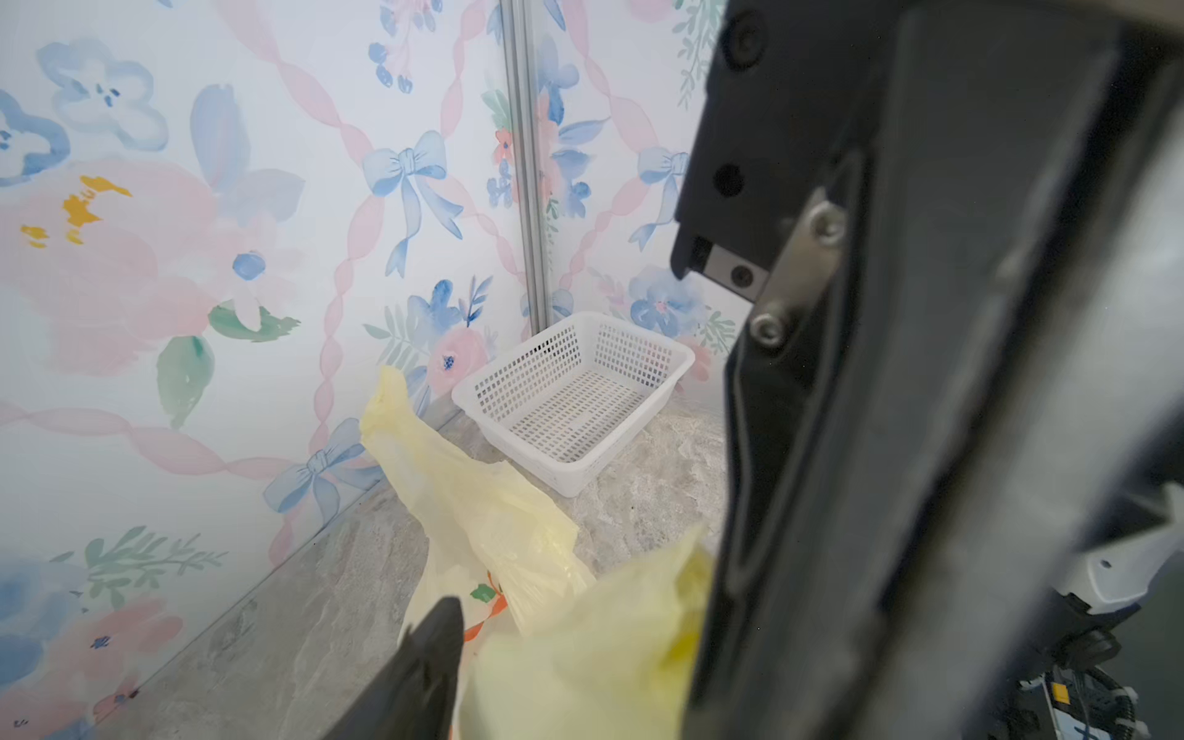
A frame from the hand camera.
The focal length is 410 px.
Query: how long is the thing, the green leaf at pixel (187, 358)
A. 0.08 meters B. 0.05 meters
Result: A
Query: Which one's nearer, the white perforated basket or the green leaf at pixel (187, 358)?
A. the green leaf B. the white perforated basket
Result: A
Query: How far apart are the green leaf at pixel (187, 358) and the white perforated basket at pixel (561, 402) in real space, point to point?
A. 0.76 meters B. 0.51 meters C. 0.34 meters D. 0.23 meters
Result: B
